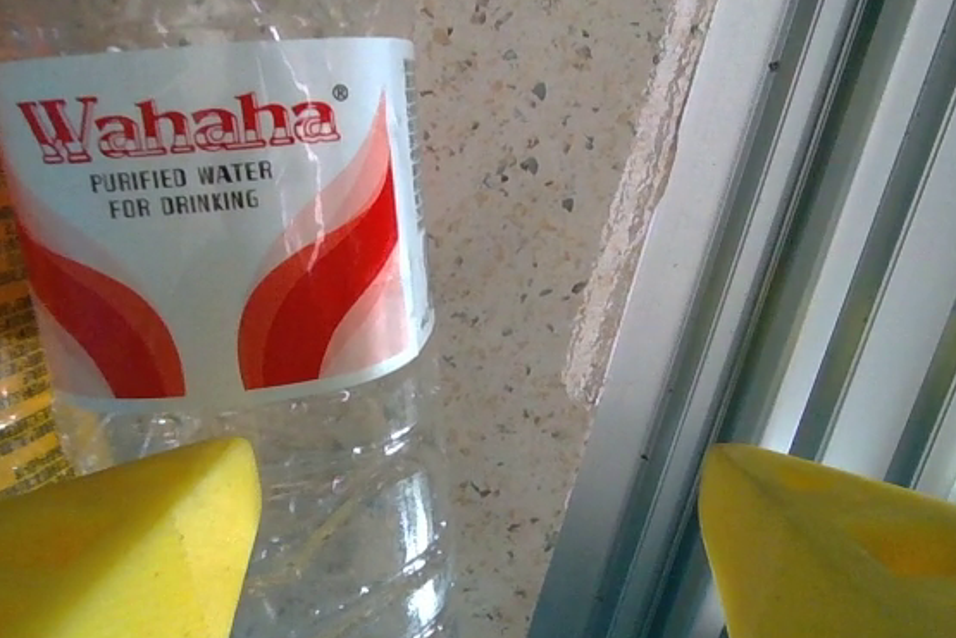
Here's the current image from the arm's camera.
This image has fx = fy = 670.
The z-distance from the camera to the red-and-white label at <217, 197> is 8.6 cm.
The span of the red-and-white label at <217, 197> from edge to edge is 5.4 cm.
